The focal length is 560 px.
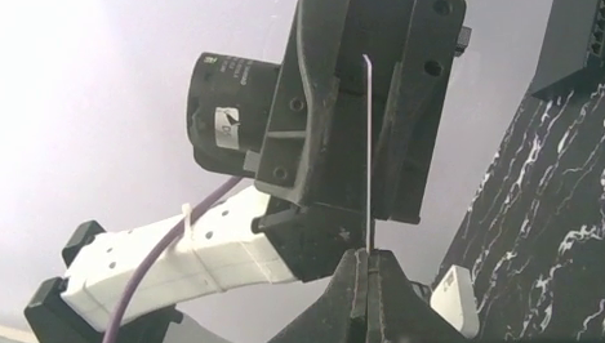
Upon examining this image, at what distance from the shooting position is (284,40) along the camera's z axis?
750mm

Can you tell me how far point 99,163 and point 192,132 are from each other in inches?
20.40

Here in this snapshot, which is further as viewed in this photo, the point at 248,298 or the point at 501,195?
the point at 248,298

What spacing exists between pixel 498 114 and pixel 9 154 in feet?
2.190

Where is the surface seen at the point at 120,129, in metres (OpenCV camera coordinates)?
(-0.240, -0.055, 0.791)

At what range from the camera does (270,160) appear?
24.1 centimetres

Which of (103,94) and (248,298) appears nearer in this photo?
(103,94)

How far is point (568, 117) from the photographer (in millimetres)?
589

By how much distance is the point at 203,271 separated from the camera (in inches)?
16.05

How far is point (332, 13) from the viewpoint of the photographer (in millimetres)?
231

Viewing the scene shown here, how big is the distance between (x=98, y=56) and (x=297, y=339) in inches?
29.42

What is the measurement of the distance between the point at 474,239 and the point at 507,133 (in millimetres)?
150

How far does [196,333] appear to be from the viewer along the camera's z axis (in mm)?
530

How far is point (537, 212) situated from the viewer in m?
0.586

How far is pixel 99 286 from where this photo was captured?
1.409 feet

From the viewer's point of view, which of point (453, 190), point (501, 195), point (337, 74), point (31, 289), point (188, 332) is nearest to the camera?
point (337, 74)

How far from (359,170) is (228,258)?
0.184 m

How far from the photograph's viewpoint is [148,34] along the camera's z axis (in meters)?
0.754

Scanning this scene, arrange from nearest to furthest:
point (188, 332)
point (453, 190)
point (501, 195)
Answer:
point (188, 332) < point (501, 195) < point (453, 190)

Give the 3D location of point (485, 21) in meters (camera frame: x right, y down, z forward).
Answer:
(0.245, -0.201, 0.726)

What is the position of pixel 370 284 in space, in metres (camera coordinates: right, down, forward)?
(0.014, 0.023, 0.112)

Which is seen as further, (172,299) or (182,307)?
(182,307)

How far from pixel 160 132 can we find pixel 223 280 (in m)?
0.424
